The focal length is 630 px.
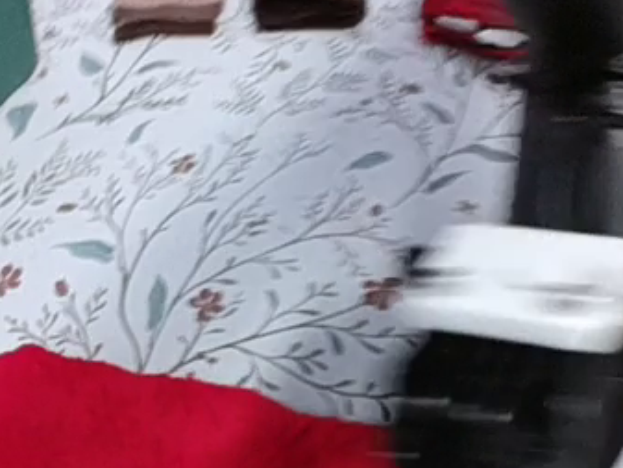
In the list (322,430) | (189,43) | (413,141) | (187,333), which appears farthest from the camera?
(189,43)

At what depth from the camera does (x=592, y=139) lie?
6.32 inches

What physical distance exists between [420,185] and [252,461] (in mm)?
166

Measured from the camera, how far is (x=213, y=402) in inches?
8.50

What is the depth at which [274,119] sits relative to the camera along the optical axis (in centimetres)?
34.2

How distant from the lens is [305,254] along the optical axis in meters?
0.279

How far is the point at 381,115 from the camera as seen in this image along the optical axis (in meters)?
0.348

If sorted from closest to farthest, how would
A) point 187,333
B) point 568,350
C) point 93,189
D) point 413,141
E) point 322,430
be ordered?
point 568,350 < point 322,430 < point 187,333 < point 93,189 < point 413,141

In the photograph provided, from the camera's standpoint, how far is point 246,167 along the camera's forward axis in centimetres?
31.5

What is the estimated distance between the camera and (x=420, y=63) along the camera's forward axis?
38.8 cm

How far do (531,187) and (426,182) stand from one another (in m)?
0.140

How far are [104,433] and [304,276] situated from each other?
107 mm

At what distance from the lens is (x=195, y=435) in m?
0.208

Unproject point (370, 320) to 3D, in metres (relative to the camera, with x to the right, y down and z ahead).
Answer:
(0.024, 0.036, 0.256)

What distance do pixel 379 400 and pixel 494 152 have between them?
164 millimetres

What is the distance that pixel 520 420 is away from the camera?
0.084 meters

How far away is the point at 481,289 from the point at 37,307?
208 millimetres

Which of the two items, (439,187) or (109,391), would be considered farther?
(439,187)

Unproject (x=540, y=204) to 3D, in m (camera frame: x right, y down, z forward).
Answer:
(0.064, -0.009, 0.169)

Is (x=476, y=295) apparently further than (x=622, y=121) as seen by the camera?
No

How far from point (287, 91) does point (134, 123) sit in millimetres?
89

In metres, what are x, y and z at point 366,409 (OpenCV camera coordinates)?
(0.020, 0.066, 0.228)
